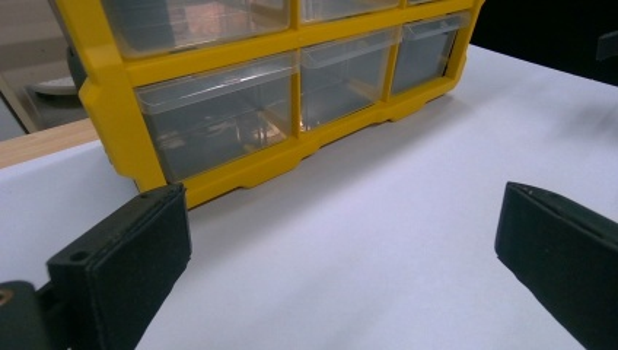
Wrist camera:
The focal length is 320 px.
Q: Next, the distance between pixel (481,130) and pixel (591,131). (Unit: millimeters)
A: ~127 mm
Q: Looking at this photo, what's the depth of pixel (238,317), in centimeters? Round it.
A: ~19 cm
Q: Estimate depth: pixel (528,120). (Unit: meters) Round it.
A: ~0.38 m
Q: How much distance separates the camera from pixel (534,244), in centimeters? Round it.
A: ~8 cm
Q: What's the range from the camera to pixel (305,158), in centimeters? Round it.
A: ~31 cm
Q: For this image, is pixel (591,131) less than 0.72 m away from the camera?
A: Yes
